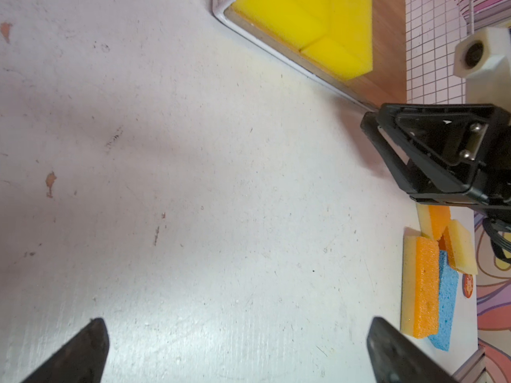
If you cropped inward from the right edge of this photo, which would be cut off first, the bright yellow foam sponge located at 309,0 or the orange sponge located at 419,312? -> the orange sponge
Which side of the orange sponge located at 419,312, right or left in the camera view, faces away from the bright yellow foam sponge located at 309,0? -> right
